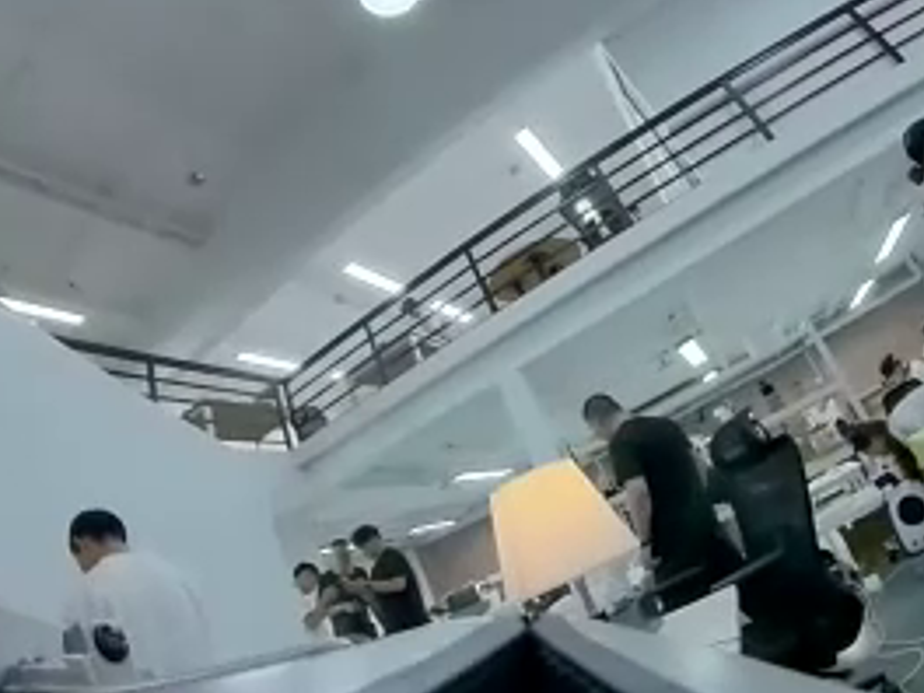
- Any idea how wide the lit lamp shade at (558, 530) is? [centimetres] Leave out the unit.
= 16.4
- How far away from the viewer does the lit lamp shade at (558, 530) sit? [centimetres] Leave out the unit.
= 71.2
